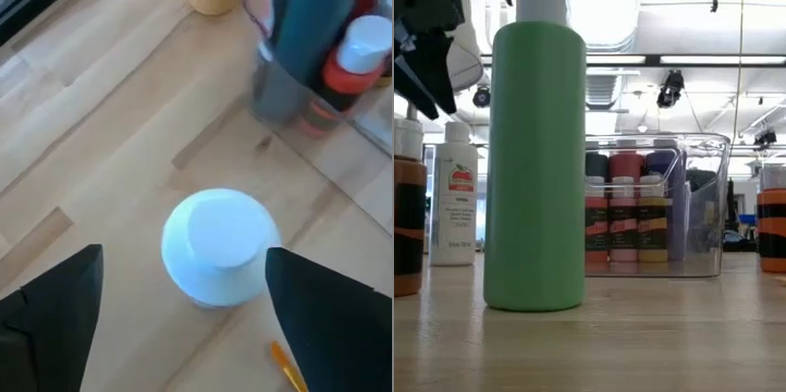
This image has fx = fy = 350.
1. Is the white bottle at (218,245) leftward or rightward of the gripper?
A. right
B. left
A. right
